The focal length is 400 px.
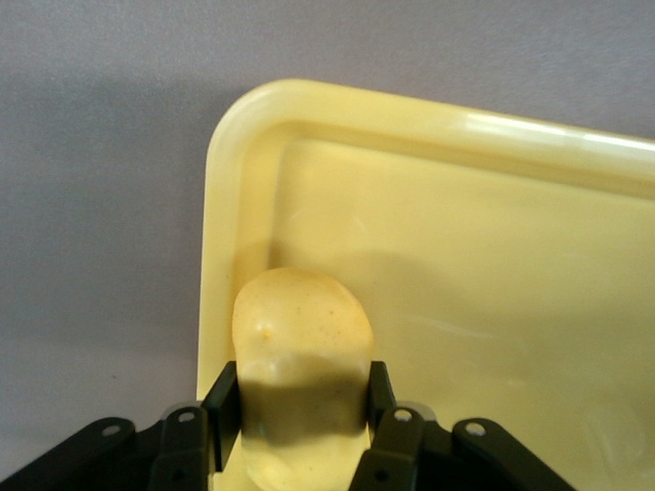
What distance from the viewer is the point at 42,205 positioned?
0.21 metres

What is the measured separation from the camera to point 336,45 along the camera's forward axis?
0.17m

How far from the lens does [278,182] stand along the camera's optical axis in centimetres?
18.8

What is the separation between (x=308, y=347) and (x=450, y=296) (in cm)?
9.4

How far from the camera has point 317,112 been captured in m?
0.16

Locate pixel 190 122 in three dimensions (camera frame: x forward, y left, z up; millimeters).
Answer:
(184, 65, 60)

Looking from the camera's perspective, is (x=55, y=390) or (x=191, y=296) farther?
(x=55, y=390)

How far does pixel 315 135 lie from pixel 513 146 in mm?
82

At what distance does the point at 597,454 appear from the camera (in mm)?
220

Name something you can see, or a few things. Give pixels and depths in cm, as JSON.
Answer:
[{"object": "yellow potato", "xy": [303, 333], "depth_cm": 13.6}, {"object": "tray floor", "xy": [491, 266], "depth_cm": 19.1}]

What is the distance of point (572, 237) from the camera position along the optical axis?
18.3 centimetres

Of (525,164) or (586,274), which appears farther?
(586,274)

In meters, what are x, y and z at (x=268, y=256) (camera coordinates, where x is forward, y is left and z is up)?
(0.200, 0.031, -0.003)

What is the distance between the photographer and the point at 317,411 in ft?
0.45

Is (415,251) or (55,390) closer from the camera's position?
(415,251)

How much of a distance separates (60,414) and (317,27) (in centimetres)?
28.4

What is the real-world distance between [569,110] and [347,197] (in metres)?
0.10

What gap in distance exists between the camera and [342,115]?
16.2 cm
